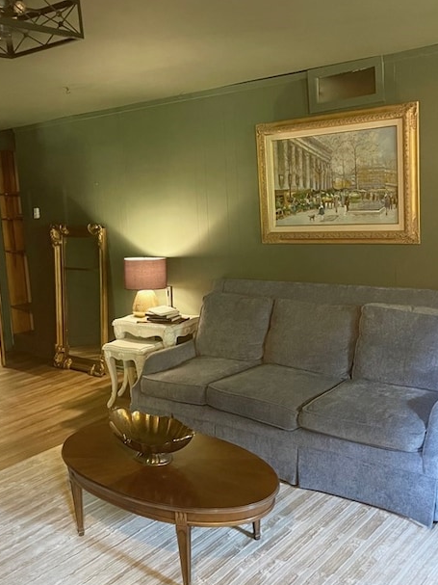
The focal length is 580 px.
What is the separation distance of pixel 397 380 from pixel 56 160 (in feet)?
13.0

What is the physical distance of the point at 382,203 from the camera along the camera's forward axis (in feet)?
12.5

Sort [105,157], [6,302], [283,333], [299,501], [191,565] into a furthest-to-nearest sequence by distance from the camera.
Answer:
[6,302] → [105,157] → [283,333] → [299,501] → [191,565]

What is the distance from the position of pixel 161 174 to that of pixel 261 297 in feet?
4.85

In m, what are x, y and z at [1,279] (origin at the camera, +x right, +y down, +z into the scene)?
(-2.42, -0.15, 6.42)

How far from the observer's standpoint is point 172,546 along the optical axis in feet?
9.00

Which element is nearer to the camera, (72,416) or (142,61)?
(142,61)

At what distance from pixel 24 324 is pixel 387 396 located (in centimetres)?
462

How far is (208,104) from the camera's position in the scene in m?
4.51

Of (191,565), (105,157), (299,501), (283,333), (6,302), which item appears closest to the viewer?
(191,565)

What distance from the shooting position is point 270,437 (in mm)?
3304

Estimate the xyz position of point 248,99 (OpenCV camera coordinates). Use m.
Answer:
(0.22, -1.42, 4.29)

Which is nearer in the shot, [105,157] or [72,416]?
[72,416]

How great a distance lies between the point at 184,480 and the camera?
8.20ft

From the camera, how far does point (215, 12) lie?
2.58 metres

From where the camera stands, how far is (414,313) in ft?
11.2

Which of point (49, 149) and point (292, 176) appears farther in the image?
point (49, 149)

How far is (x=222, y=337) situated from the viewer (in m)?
4.20

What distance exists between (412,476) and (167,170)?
311cm

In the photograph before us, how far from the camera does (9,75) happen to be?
3545 millimetres

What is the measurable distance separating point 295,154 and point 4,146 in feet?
11.8

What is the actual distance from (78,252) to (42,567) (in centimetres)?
356

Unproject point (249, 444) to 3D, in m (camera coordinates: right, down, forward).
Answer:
(0.18, 0.88, 3.41)
